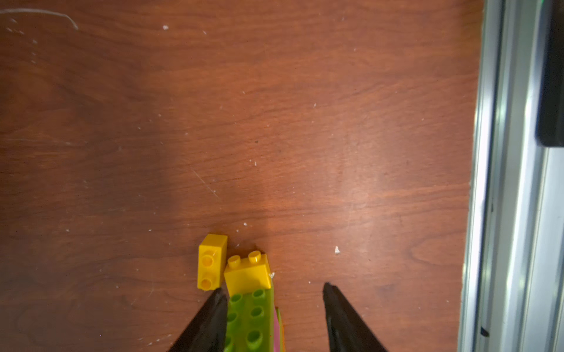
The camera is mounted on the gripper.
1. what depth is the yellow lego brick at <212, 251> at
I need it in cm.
14.1 centimetres
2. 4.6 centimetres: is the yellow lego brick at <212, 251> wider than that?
nope
